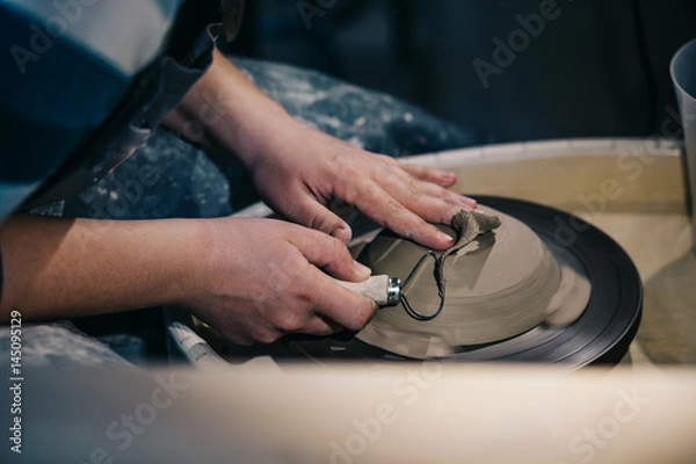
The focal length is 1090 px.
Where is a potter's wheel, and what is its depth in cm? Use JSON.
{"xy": [542, 339], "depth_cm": 82.1}
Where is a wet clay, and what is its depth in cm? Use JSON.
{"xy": [472, 288], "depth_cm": 81.8}
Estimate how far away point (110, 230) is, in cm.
77.7
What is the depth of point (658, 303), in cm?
91.0
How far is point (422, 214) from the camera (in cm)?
87.9
